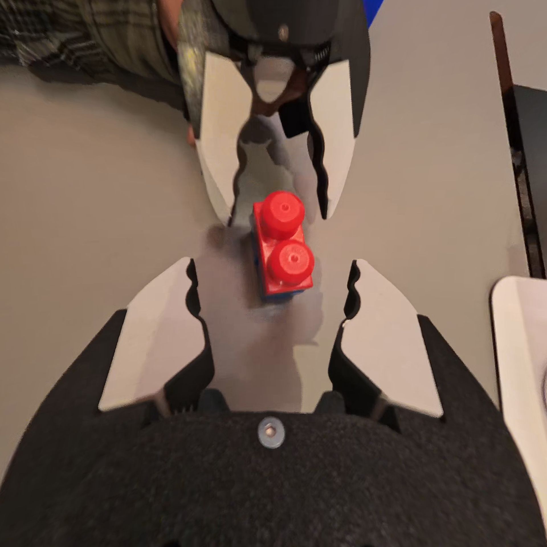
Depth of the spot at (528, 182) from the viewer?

269mm.

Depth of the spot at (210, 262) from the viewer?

202mm.

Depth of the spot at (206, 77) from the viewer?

122mm.

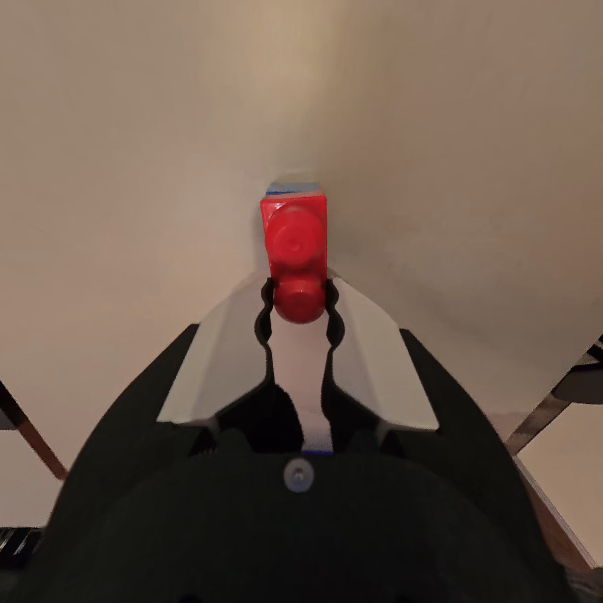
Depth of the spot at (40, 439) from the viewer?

296mm.

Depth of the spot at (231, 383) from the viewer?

72mm.

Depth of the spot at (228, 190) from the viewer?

167mm.

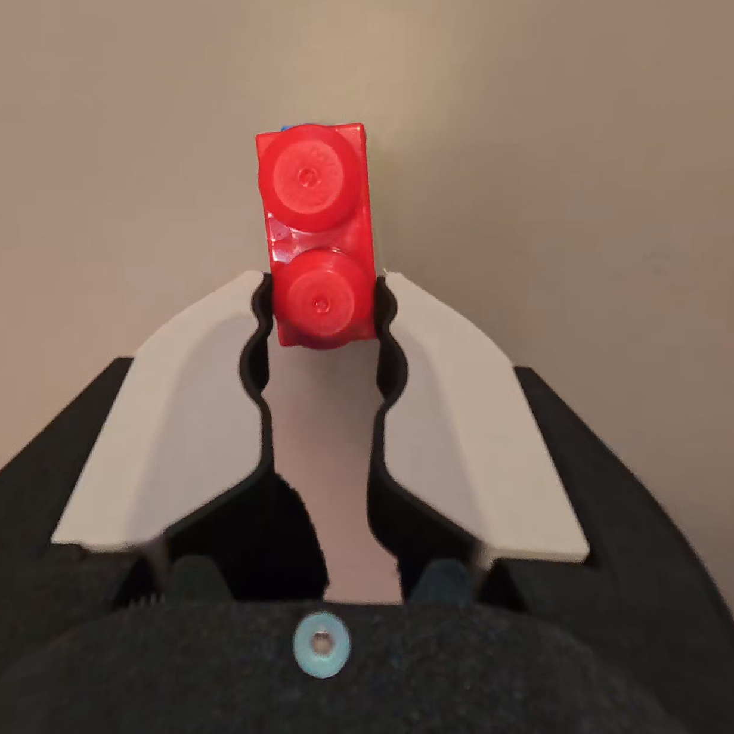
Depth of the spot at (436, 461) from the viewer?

77mm.

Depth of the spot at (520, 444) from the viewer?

82mm.

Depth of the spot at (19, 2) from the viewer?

174mm.

